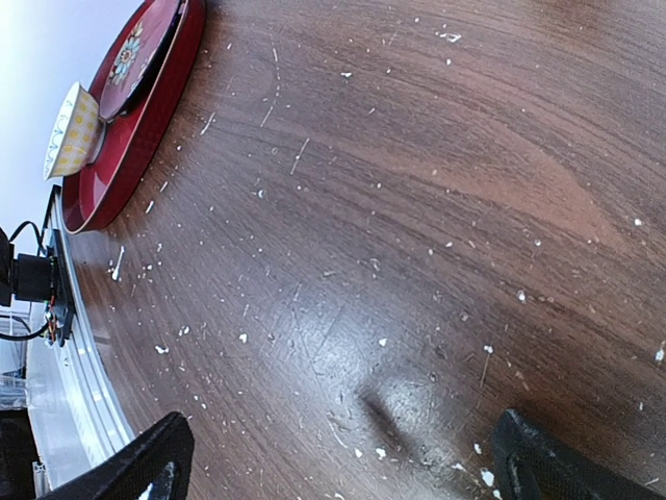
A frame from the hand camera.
camera depth of point (475, 76):
11.5 cm
true distance point (597, 276) to point (581, 375):
2.9 cm
depth to point (548, 411):
8.6 cm
nearer item, point (303, 198) vs point (597, 276):
point (597, 276)
point (303, 198) to point (548, 411) dist:
12.4 cm
point (478, 347) depth value:
10.2 cm
point (608, 110) observed depth:
8.6 cm
straight-line distance point (608, 110) to point (478, 347):
8.9 cm
